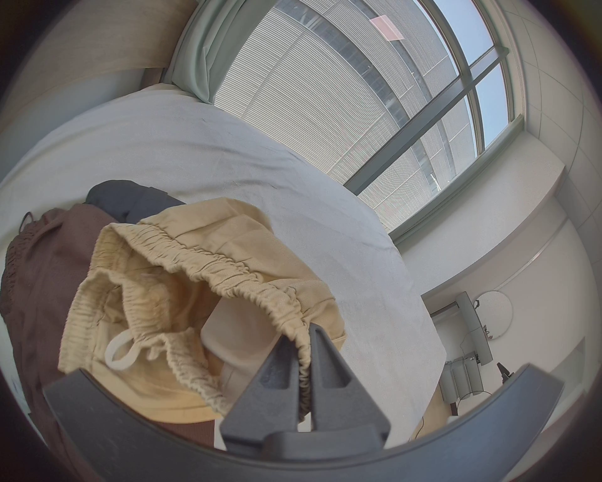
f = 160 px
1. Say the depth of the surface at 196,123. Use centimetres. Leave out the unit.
42.9
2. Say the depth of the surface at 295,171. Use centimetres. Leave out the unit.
74.0
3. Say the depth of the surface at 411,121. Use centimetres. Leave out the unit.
100.9
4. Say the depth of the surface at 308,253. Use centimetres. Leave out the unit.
41.9
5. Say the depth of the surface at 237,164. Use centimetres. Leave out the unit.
44.3
